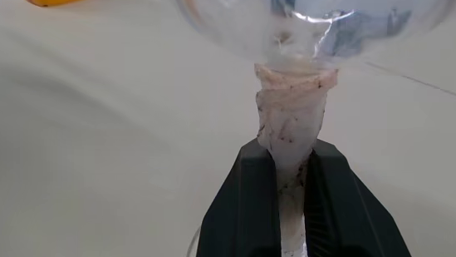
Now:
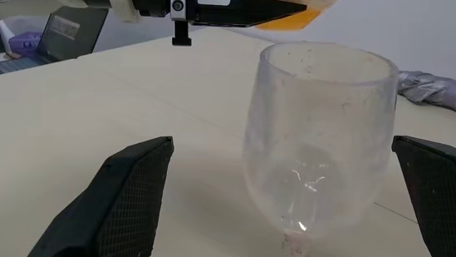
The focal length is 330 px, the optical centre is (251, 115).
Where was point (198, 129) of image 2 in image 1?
[145, 2]
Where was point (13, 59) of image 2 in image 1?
out of view
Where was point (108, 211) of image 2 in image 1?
on the gripper
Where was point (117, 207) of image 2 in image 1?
on the gripper
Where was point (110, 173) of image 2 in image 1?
on the gripper
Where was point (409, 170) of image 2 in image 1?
on the gripper
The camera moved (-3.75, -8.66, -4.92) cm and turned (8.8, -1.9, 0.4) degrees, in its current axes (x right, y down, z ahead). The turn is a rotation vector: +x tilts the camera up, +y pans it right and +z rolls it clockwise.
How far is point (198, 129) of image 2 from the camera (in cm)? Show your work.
In image 1: (145, 2)
Lens distortion: small
With the camera's turn undone = (145, 2) rotated by (-8.8, 1.9, -0.4) degrees = (160, 58)
Disparity in y = 58 - 129 = -71 px
Pixels from centre = 58 - 115 = -57 px
Depth = (focal length * move down - pixels from centre * move ahead) / disparity = (330 * (-8.66) - (-57) * (-4.92)) / (-71) = (-2857.8 - 280.44) / (-71) = -3138.24 / (-71) = 44.2 cm
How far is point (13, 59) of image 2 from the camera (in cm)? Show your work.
In image 1: out of view, so can't triangulate
Depth by eye: about 98.9 cm
